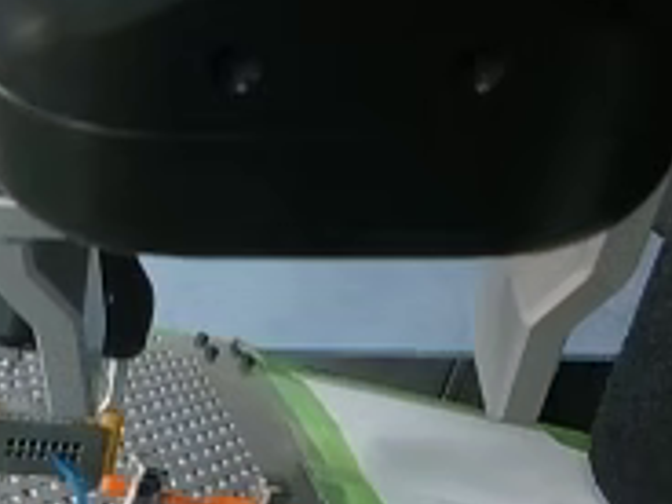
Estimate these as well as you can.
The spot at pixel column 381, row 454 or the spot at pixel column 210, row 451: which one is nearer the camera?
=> spot at pixel column 210, row 451
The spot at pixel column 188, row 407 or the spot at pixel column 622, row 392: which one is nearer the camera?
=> spot at pixel column 188, row 407
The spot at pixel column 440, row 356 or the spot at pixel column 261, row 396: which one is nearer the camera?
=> spot at pixel column 261, row 396
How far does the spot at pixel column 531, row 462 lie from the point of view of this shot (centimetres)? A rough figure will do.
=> 87
